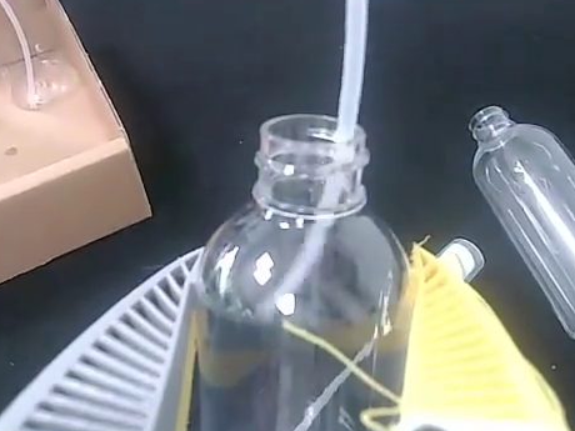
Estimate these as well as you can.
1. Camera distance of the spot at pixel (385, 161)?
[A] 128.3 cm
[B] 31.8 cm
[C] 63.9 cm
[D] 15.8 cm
B
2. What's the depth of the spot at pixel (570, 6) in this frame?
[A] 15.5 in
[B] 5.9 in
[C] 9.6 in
A
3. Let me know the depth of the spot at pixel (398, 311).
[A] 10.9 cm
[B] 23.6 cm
A
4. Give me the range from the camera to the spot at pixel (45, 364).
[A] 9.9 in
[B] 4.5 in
A
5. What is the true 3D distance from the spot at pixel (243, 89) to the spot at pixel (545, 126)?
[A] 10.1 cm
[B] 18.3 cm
B
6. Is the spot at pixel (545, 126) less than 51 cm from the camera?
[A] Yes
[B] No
A
